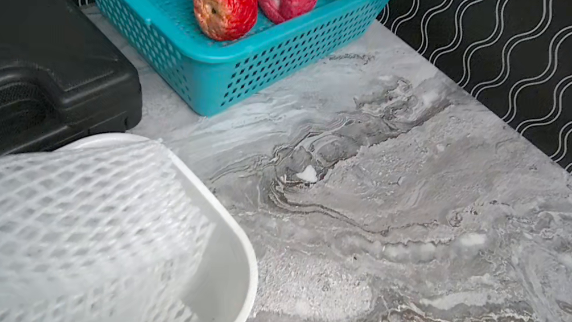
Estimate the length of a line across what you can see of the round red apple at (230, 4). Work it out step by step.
Actual span ~ 7.1 cm
Edges: (193, 9), (256, 2)
Span in the image = sqrt((256 - 193)**2 + (9 - 2)**2) = 63 px
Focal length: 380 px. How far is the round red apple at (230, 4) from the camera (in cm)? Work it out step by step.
Distance from the camera = focal length * actual span / span in the image = 380 * 7.1 / 63 = 42.8 cm
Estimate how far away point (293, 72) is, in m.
0.450
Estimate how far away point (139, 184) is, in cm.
25.0
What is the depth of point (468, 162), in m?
0.453
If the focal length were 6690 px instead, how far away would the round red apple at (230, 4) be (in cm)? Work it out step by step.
Distance from the camera = focal length * actual span / span in the image = 6690 * 7.1 / 63 = 754.0 cm
